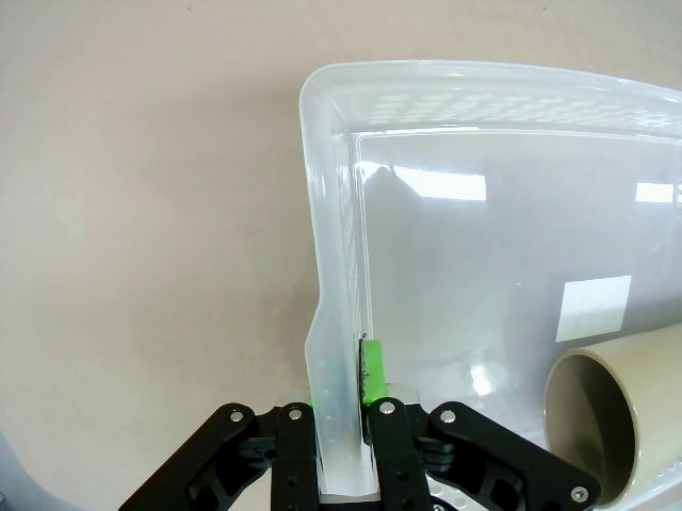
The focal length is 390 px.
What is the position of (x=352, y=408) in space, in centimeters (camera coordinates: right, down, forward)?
(0.4, 4.6, 11.5)

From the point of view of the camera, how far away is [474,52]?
0.515ft

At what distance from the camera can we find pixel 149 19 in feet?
0.527

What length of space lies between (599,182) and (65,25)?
325 millimetres

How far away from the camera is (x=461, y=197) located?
0.178m

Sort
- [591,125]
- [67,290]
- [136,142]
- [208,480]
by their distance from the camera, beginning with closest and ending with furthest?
[208,480] → [591,125] → [136,142] → [67,290]

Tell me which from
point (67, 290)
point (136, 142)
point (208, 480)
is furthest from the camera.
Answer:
point (67, 290)

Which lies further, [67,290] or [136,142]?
[67,290]

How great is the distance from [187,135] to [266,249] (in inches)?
2.86

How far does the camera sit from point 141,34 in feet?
0.536

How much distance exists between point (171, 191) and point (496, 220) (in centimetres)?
16.8

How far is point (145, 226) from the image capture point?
7.75 inches

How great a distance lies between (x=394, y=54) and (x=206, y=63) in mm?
93

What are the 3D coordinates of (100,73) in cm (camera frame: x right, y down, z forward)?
(-13.6, -10.6, 17.1)

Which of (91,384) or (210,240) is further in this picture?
(91,384)

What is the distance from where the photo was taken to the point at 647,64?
0.145 m

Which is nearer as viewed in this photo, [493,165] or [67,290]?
[493,165]

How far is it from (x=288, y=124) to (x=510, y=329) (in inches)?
6.30

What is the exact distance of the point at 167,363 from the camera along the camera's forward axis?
22.4 cm

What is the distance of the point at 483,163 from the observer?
172mm

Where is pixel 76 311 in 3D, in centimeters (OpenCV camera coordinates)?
(-18.1, 3.4, 22.0)

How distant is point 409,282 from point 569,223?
92 mm

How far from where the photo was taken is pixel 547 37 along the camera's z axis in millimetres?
150
